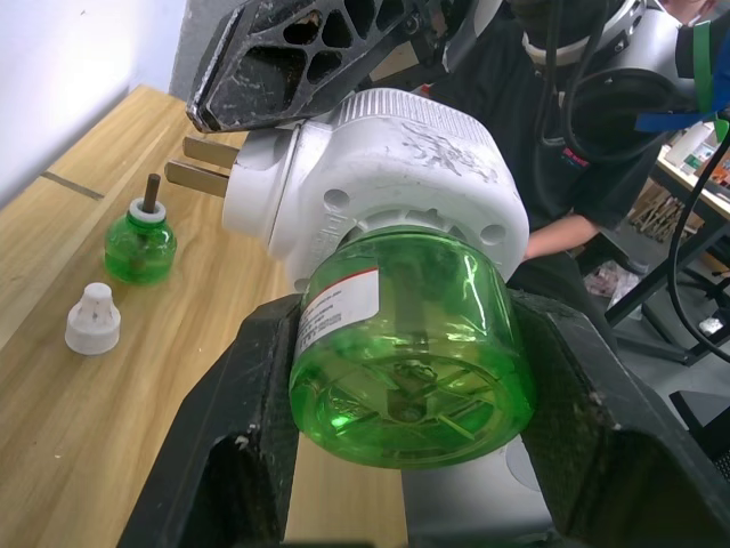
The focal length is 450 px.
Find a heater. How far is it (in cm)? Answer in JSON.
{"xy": [394, 171], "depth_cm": 9.0}
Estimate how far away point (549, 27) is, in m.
0.223
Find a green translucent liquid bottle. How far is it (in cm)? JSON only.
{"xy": [405, 344], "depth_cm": 6.6}
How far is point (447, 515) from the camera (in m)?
0.345
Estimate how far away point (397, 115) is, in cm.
10.0
